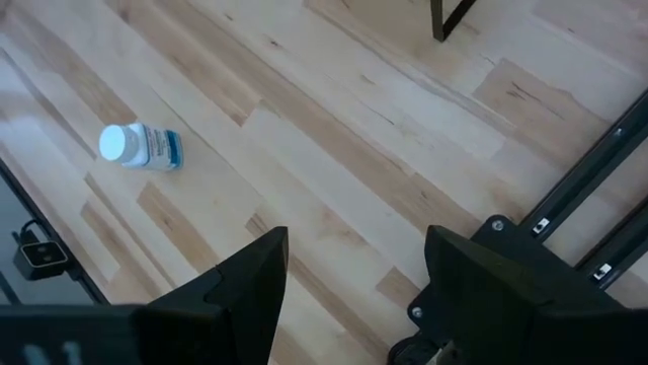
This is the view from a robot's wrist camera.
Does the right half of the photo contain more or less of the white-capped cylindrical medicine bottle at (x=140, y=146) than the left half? Less.
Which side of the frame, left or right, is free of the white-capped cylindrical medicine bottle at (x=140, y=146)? Right.
